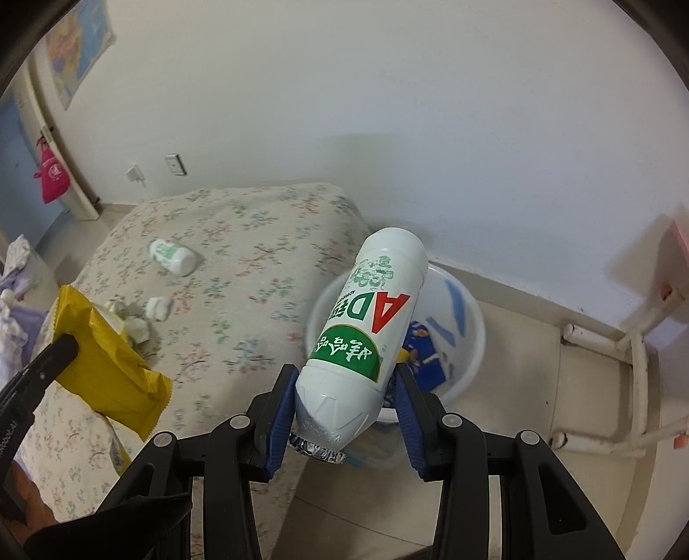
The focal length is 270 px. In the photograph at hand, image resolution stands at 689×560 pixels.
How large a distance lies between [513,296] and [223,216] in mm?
626

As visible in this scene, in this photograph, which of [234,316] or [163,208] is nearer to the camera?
[234,316]

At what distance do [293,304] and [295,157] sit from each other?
0.40m

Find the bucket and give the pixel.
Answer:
[469, 340]

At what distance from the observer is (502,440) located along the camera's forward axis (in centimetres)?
6.4

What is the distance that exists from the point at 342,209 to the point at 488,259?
0.34 metres

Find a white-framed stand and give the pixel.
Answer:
[639,388]

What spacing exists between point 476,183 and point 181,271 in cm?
49.0

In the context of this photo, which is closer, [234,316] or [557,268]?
[234,316]

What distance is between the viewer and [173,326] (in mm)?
288

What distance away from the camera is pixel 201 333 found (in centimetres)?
27.5

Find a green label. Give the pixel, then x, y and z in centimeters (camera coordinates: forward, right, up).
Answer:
(348, 350), at (10.0, 0.2, -2.7)

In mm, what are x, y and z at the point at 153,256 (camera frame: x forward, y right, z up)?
(343, -298, 43)

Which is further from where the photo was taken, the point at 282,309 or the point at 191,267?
the point at 191,267

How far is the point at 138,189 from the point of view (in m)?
0.98

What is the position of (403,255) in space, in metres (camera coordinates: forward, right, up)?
(0.126, 0.028, 0.012)

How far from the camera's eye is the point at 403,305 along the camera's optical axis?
0.377 feet

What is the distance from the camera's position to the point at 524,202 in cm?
38.7

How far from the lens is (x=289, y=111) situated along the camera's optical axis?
1.496 feet

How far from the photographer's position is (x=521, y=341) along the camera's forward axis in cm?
52.2
